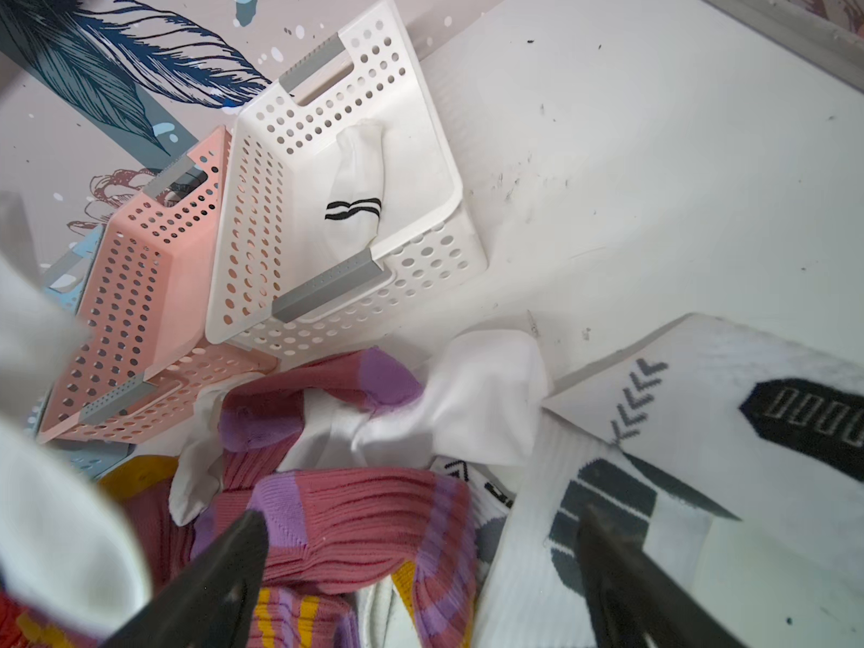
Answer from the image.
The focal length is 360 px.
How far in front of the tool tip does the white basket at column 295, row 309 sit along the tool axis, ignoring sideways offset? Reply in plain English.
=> Only counting the approach direction, the white basket is forward of the fingertip plane by 15.8 cm.
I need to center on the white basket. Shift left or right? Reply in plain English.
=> With respect to the fingers, the white basket is located on the left.
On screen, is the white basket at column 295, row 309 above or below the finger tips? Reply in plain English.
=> In the photo, the white basket at column 295, row 309 is above the finger tips.
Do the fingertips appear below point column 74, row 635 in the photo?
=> No.
